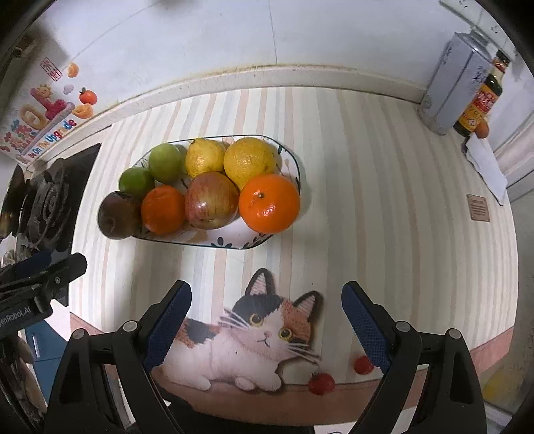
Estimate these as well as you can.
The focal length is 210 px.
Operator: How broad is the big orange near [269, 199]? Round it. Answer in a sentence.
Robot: To grasp the big orange near [269, 199], the gripper must open about 6 cm.
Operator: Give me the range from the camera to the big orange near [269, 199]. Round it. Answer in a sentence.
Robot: Relative to the camera, the big orange near [269, 199] sits at a depth of 19 cm.
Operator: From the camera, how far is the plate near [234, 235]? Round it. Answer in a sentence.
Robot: The z-distance from the camera to the plate near [234, 235] is 25 cm.
